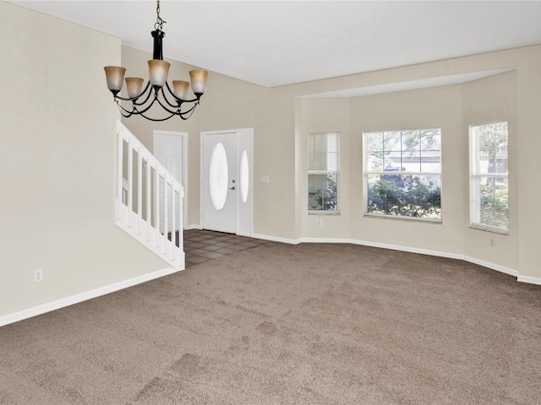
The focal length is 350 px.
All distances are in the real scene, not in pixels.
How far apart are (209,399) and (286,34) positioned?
126 inches

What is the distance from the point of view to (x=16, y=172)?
9.59 ft

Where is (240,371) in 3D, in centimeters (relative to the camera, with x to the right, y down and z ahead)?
(-18, 104, 218)

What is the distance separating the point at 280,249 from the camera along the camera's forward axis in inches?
216

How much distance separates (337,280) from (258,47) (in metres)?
2.74

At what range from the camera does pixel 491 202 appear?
452 centimetres

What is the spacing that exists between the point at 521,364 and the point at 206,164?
588 centimetres

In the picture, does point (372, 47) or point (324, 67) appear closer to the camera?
point (372, 47)

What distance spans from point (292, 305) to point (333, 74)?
3.41 meters

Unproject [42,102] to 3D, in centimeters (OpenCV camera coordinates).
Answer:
(-196, -86, 307)

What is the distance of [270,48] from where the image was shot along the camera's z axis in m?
3.90

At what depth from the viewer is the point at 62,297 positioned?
3249 millimetres

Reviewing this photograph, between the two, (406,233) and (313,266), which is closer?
(313,266)

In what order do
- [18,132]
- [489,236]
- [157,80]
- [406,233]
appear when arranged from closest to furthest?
1. [157,80]
2. [18,132]
3. [489,236]
4. [406,233]

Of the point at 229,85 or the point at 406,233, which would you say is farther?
the point at 229,85

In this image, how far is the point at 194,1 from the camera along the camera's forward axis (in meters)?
2.81

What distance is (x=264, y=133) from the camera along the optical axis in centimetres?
614

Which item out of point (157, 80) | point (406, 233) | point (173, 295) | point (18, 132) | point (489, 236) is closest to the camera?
point (157, 80)

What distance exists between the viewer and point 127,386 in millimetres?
2030

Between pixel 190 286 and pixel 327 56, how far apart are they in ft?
10.1

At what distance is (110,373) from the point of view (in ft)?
7.10

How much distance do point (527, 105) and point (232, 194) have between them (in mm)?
4653

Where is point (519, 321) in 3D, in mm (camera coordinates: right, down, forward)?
(2057, 987, 2880)
